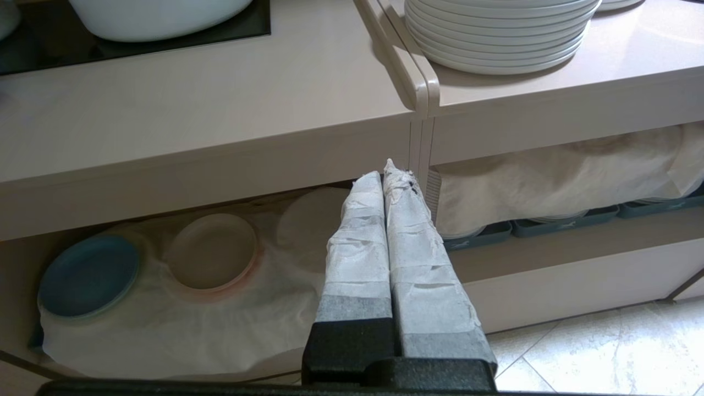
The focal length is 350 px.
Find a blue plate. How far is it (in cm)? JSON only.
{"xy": [88, 275], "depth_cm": 77.8}
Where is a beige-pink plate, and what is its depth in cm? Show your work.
Position in the image: (212, 250)
Endpoints: (174, 276), (252, 227)
Size in pixels = sqrt((252 - 174)**2 + (276 - 227)**2) = 92 px
Physical size ~ 19.2 cm
Distance = focal length * physical size / size in pixels = 350 * 19.2 / 92 = 73.0 cm
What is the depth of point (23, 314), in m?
0.73
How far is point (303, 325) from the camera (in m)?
0.77
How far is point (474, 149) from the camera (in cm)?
48.1
